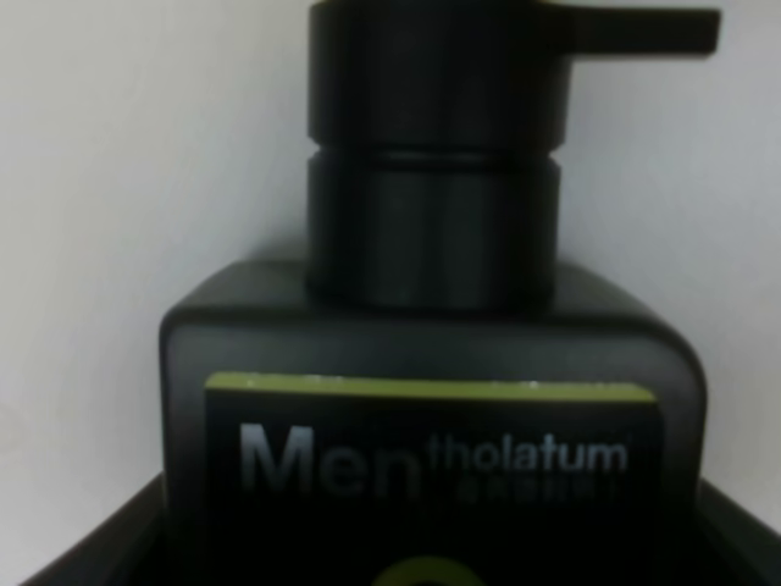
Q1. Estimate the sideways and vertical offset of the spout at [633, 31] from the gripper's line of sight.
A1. Right by 2.3 cm, then up by 7.1 cm

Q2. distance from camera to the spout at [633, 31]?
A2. 8.3 cm

